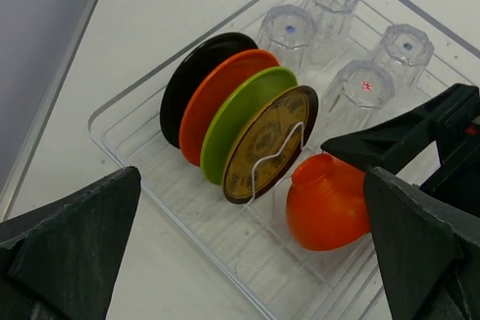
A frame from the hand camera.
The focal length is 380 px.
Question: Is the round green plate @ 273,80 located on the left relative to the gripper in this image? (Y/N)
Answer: N

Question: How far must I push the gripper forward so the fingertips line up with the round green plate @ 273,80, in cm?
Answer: That'd be 22.4 centimeters.

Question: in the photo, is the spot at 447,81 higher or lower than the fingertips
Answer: In the photo, the spot at 447,81 appears higher than the fingertips.

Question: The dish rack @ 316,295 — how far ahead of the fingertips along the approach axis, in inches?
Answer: 2.5 inches forward.

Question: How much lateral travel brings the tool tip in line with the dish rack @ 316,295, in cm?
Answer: 6.2 centimeters to the right to line up with the dish rack @ 316,295.

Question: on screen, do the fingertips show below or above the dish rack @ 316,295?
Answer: In the picture, the fingertips are above the dish rack @ 316,295.

